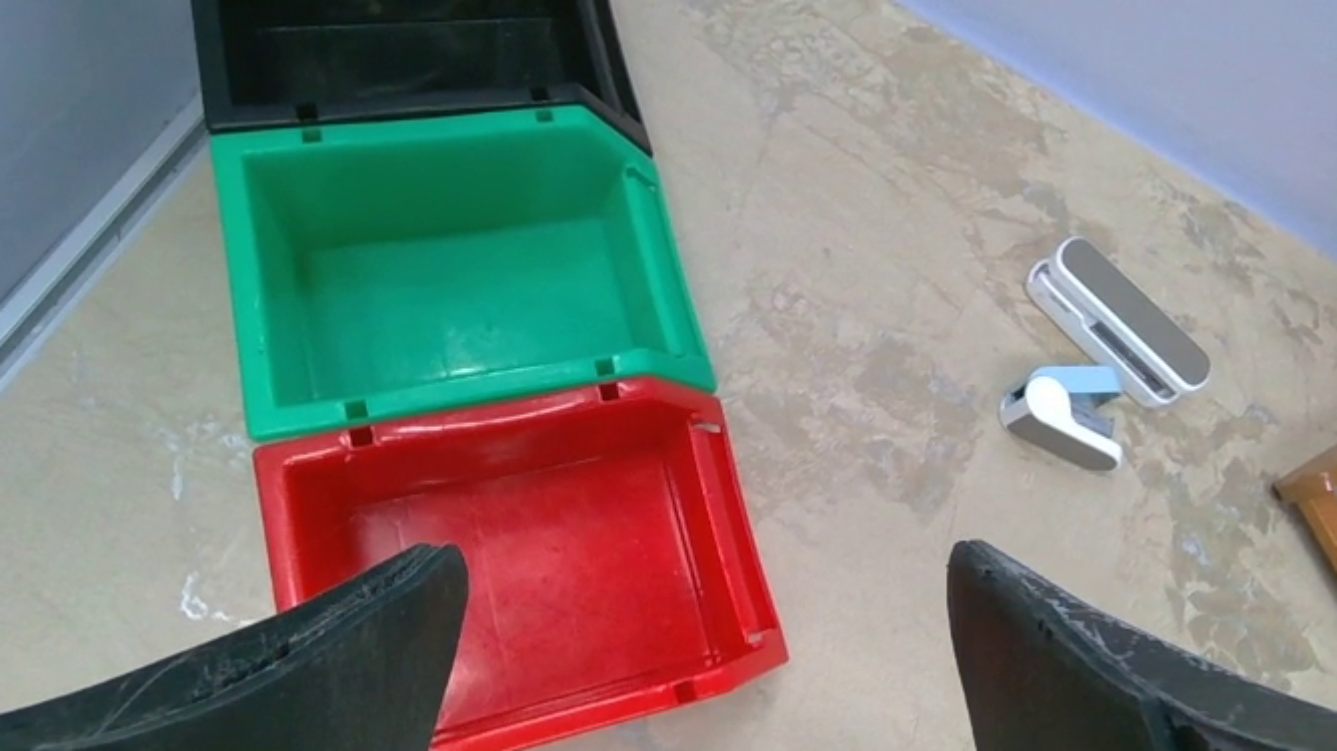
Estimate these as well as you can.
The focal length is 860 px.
### Please estimate the real-world length of the green bin at (455, 267), taking its longest visible dimension. I need it in cm. A rough figure will do. Number only.
18

### I'd like to know the distance between the green bin at (455, 267) and the black bin at (383, 23). I need it in cm. A rough figure will do. Number only.
14

### Could you estimate how far the black bin at (383, 23) is from the camera, in cm? A rough figure will do. Number only.
43

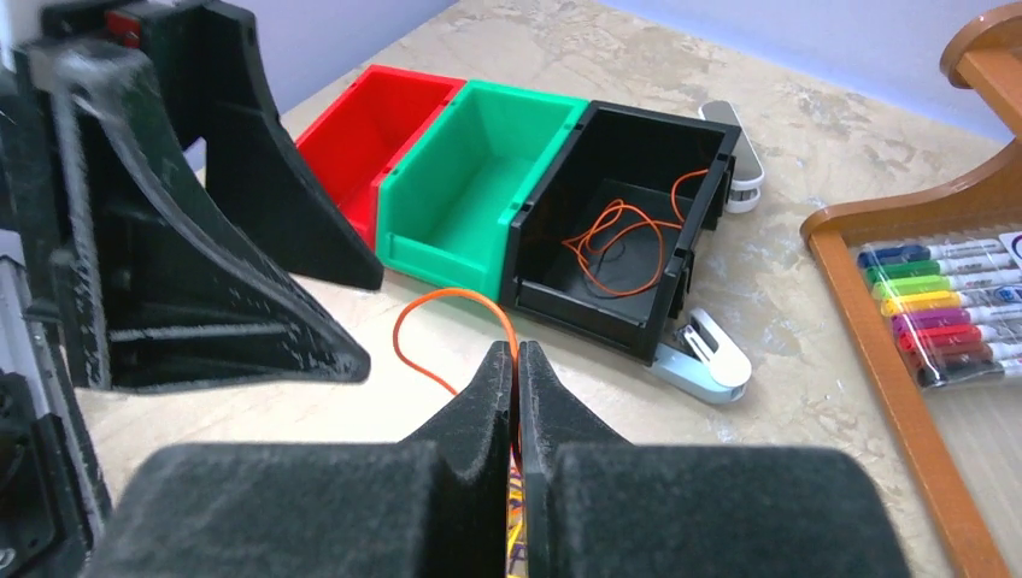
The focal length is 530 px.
### Please estimate the real-world length of the black bin, taking its longest visible dimension. I need it in cm. A rough figure will do. Number only.
18

### Could you estimate how far the black bin is from the camera, in cm? A rough figure will do. Number only.
43

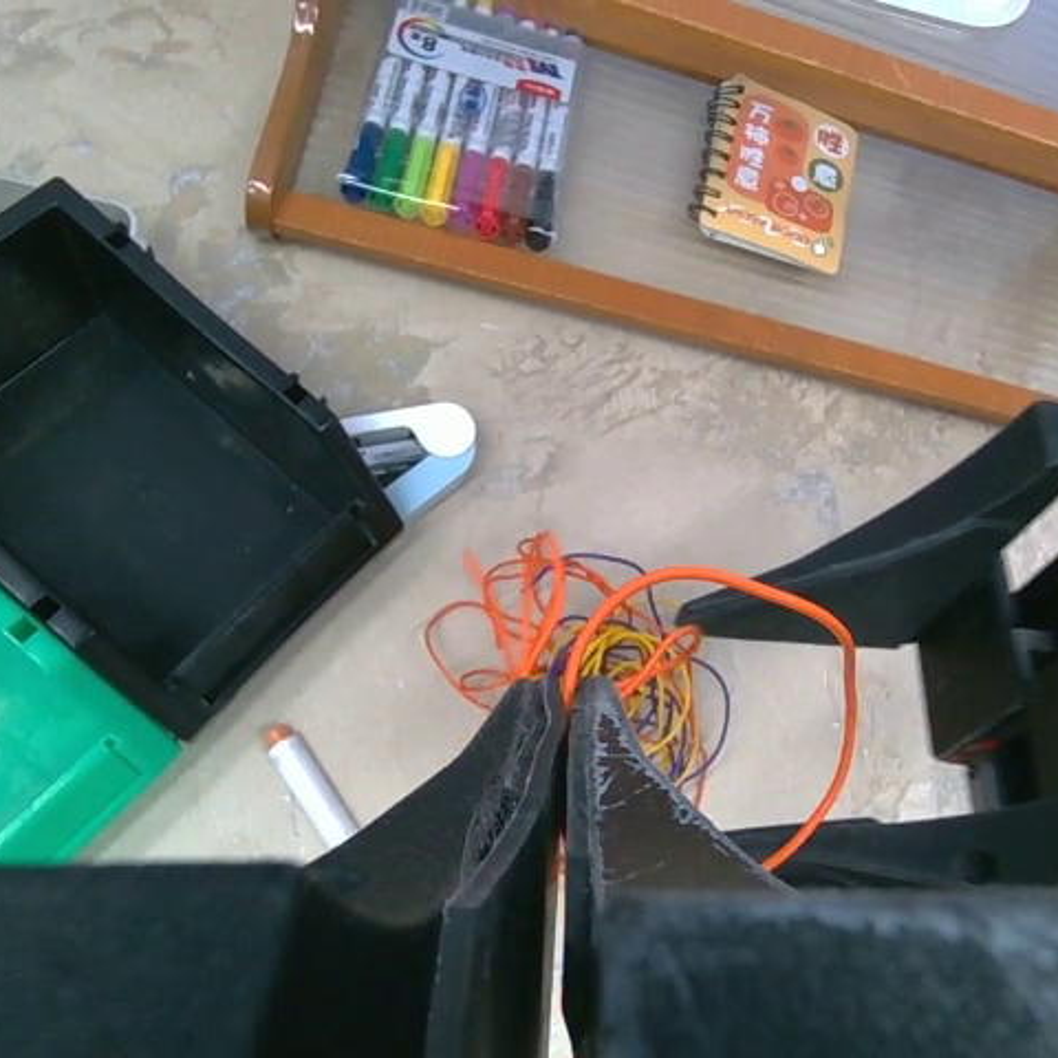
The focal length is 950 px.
### Could you estimate how far the spiral notebook is from the camera, in cm? A rough figure will do. Number only.
50

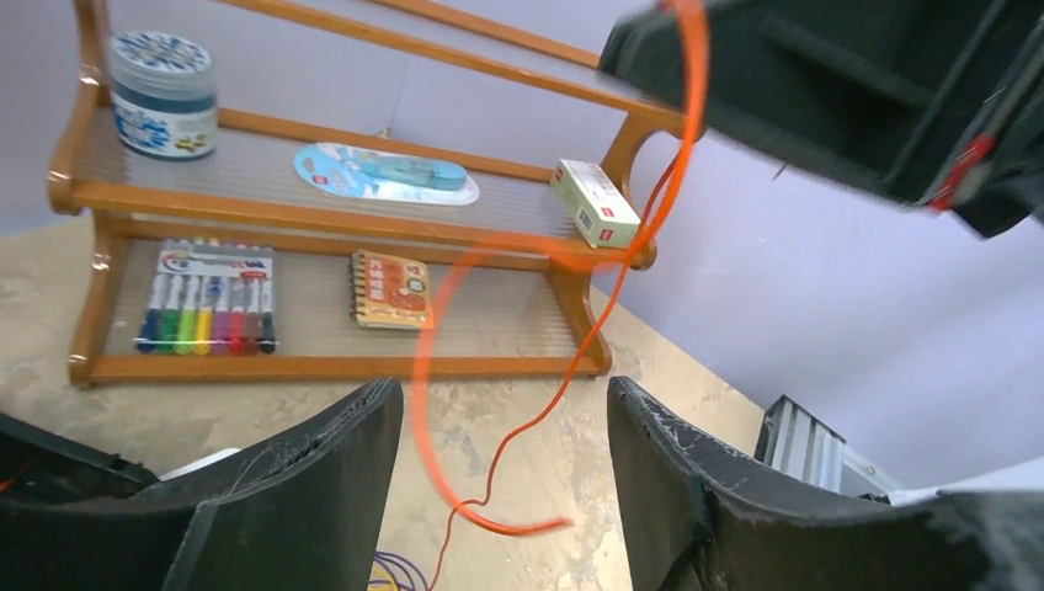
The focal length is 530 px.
### Could you estimate how far the spiral notebook is from the camera, in cm? A rough figure will do. Number only.
58

